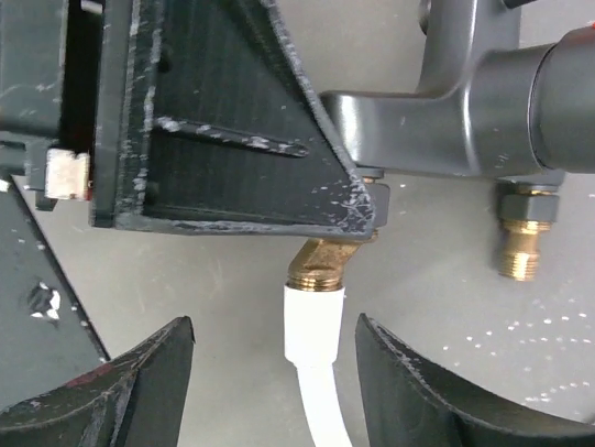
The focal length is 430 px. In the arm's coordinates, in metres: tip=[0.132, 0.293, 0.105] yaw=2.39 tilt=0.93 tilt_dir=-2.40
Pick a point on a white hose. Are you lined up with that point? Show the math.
White hose: at (311, 313)
Going straight down, the gripper lands at: (261, 313)
Gap right in the picture ≈ 0.012 m
Gap up in the picture ≈ 0.005 m
Picture right, in the arm's axes = (cos(yaw), sin(yaw)) = (cos(2.39), sin(2.39)) = (-0.731, 0.683)
Picture up, in the arm's axes = (-sin(yaw), cos(yaw)) = (-0.683, -0.731)
Move = gap right × picture right + gap up × picture up = 0.012 × (-0.731, 0.683) + 0.005 × (-0.683, -0.731) = (-0.012, 0.005) m
Target = tip + move = (0.132, 0.293) + (-0.012, 0.005) = (0.120, 0.298) m
Length of the move = √((-0.012)² + 0.005²) = 0.013 m
Lined up (within 0.02 m)? 0.013 < 0.02, so yes
